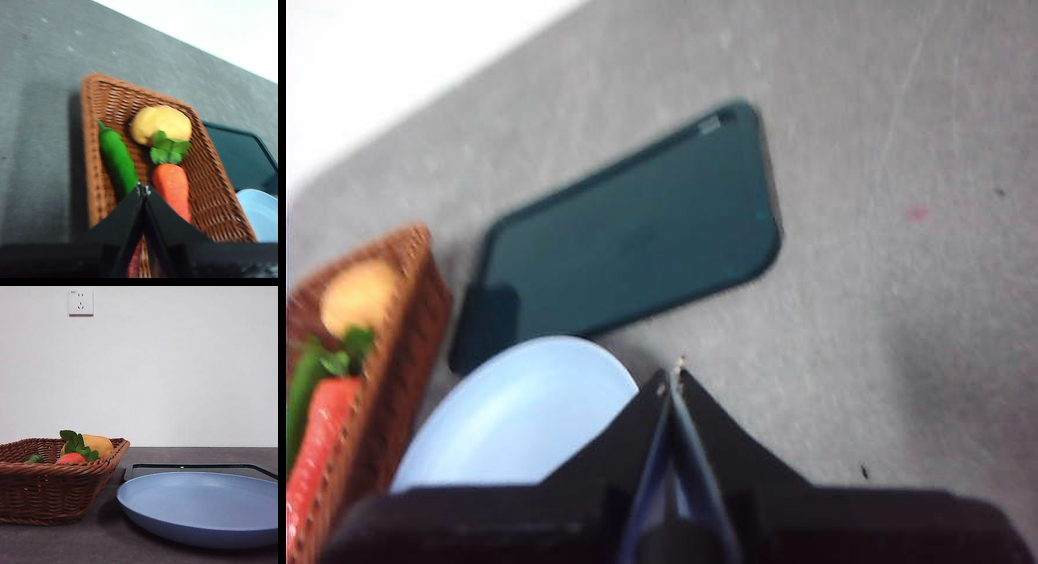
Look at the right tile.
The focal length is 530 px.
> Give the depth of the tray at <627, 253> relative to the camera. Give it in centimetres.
Approximately 36.9 cm
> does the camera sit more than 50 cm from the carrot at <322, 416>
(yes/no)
No
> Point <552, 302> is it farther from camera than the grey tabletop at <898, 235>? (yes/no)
Yes
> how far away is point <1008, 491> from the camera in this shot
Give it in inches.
Approximately 7.8 in
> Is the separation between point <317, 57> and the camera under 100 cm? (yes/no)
Yes
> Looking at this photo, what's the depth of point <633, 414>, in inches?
Approximately 4.1 in
